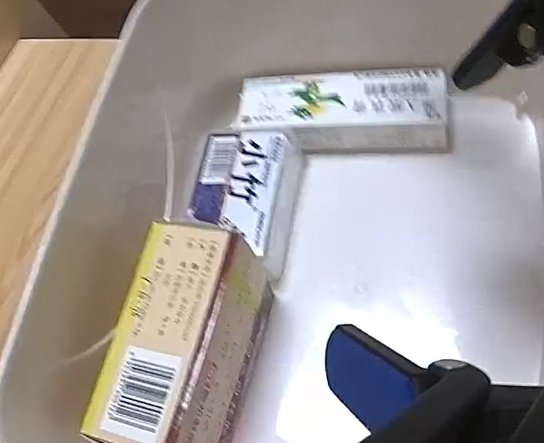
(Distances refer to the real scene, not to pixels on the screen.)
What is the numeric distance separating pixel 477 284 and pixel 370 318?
0.200ft

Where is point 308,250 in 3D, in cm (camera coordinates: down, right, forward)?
(1.6, 2.1, 33.1)

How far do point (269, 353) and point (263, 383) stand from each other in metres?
0.016

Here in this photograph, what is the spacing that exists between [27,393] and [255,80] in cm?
23.9

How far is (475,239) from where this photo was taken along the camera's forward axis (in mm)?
313

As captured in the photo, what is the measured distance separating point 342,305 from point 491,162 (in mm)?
125

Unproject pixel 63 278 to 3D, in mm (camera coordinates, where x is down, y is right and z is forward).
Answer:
(28, -98, 265)

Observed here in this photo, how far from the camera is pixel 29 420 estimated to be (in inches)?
9.09

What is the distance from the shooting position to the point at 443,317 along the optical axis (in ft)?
0.970

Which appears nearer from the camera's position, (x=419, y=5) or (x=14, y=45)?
(x=419, y=5)

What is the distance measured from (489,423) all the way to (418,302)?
0.214 meters

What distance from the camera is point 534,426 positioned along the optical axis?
0.268 feet

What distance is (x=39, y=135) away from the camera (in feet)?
1.596

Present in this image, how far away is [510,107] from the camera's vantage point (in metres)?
0.346

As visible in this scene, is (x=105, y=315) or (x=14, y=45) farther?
(x=14, y=45)

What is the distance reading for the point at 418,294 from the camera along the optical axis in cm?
30.5

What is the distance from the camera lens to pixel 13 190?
462 mm

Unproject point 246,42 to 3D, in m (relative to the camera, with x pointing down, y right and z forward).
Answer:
(-0.113, -0.014, 0.363)

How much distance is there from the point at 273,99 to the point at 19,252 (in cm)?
23.1

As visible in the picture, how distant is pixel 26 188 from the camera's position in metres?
0.459
